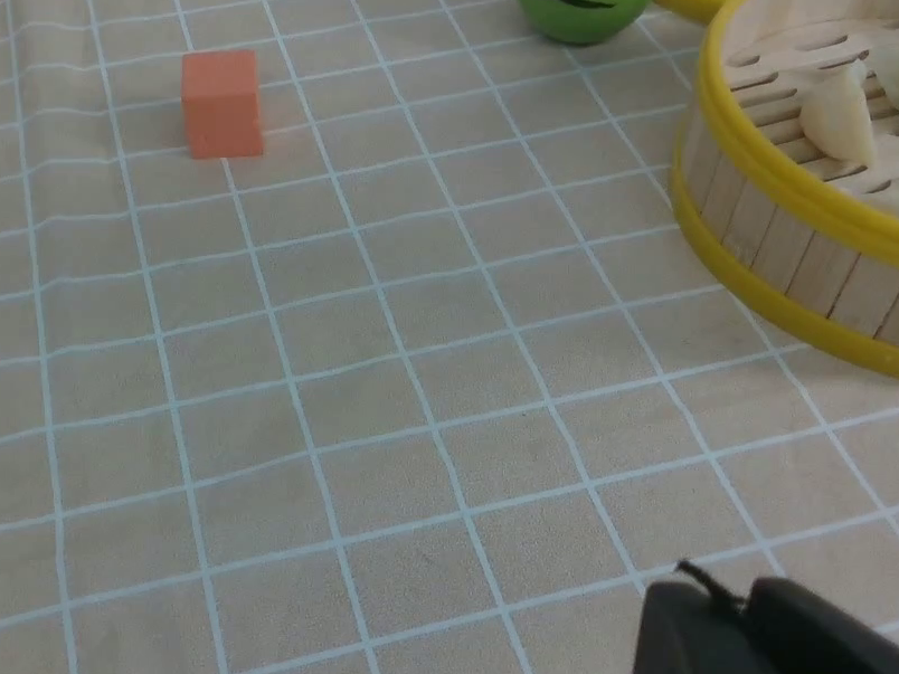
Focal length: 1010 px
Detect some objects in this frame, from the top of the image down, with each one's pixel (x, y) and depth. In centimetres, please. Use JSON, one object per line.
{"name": "red block", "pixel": [220, 89], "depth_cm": 46.7}
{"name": "pale green vegetable", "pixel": [834, 116], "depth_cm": 43.4}

